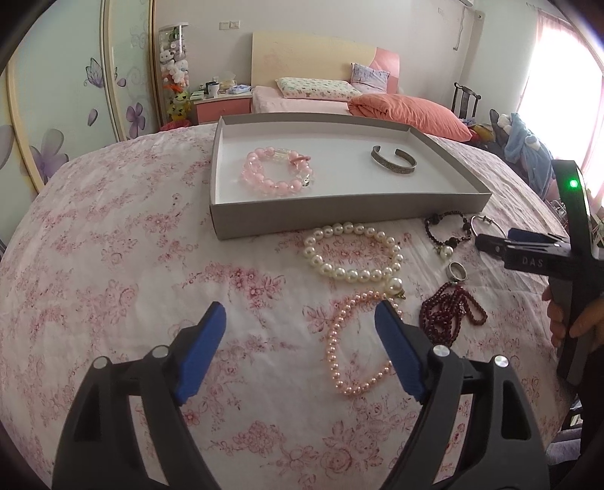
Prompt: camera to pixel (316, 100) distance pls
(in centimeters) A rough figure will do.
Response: About 147 centimeters.

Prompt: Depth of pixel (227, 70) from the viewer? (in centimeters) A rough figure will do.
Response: About 153 centimeters.

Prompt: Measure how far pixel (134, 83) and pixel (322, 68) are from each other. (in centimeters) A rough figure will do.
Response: About 158 centimeters.

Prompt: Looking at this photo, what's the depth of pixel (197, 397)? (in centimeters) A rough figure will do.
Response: About 10 centimeters.

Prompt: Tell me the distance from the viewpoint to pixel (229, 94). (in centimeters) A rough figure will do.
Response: About 149 centimeters.

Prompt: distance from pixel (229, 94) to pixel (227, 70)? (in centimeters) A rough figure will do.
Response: About 36 centimeters.

